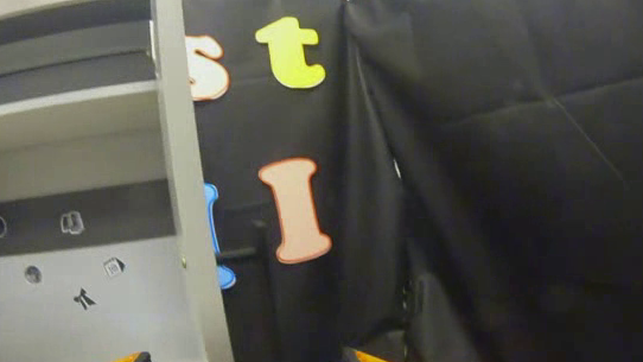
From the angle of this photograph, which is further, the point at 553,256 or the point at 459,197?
the point at 459,197

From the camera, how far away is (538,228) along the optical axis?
693 mm

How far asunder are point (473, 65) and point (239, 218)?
724 millimetres

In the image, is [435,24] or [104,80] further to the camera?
[435,24]

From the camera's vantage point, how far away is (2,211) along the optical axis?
466 millimetres

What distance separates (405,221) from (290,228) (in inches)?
13.82

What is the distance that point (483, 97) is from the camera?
78.1 cm

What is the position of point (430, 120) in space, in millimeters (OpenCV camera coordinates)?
(291, -180, 966)

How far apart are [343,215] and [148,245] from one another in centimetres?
65.1

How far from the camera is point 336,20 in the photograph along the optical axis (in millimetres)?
1226

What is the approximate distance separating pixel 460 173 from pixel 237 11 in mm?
863

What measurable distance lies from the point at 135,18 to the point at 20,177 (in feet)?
1.161

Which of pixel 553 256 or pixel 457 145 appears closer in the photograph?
pixel 553 256

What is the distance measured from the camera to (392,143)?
1123 millimetres

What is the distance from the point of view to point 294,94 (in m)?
1.108

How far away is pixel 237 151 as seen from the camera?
99.3 centimetres

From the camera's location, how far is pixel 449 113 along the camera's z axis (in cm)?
88.8

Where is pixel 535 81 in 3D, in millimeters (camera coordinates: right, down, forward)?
(435, -223, 647)

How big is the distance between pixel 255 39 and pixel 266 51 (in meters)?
0.056

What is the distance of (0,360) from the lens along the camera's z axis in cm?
39.7

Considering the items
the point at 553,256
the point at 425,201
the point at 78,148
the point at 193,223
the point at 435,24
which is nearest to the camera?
the point at 193,223

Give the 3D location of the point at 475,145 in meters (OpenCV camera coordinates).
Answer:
(0.358, -0.094, 0.824)

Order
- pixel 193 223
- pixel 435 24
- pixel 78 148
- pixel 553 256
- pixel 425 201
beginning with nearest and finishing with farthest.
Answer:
pixel 193 223, pixel 78 148, pixel 553 256, pixel 435 24, pixel 425 201
